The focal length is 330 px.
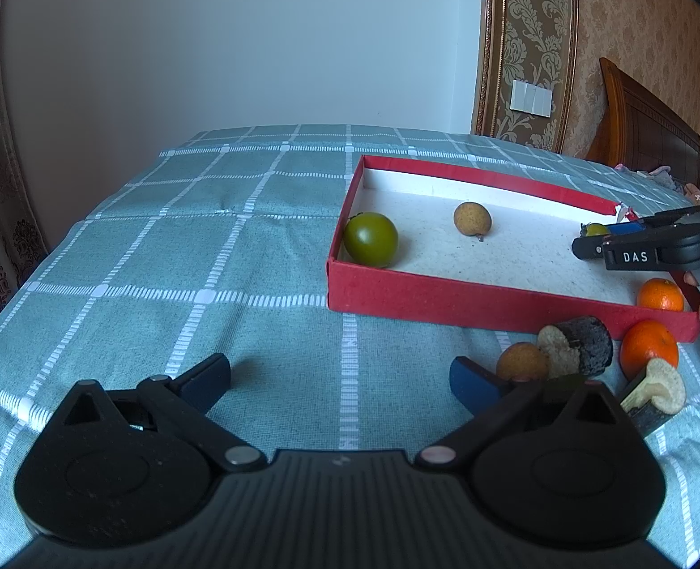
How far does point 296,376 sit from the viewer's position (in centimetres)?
15.4

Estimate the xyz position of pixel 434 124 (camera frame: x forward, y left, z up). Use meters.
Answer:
(0.819, -0.233, 0.435)

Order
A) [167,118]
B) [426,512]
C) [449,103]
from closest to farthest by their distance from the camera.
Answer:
1. [426,512]
2. [167,118]
3. [449,103]

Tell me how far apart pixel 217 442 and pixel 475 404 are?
92 mm

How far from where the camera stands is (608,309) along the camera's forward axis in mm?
150

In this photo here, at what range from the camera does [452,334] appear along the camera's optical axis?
177 millimetres

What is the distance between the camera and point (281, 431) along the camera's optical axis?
13.1 centimetres

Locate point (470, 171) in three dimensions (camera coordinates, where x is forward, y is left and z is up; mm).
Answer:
(304, -120, 111)

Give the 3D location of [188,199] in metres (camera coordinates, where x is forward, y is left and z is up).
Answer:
(0.303, 0.164, 0.085)

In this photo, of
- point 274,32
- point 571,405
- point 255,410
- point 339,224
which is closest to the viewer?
point 571,405

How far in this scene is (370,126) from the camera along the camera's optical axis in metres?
0.568

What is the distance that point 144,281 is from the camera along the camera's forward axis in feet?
0.661

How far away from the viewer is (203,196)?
1.013 feet

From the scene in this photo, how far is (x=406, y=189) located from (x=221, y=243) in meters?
0.183

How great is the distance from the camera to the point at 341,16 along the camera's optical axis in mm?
591

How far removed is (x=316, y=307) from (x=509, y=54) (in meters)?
0.895

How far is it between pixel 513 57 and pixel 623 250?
80.7cm

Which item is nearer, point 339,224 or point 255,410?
point 255,410

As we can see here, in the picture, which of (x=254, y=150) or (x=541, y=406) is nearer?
(x=541, y=406)

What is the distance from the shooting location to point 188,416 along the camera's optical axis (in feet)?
0.240

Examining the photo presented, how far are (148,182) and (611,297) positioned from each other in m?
0.506

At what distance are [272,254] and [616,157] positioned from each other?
126.3 cm
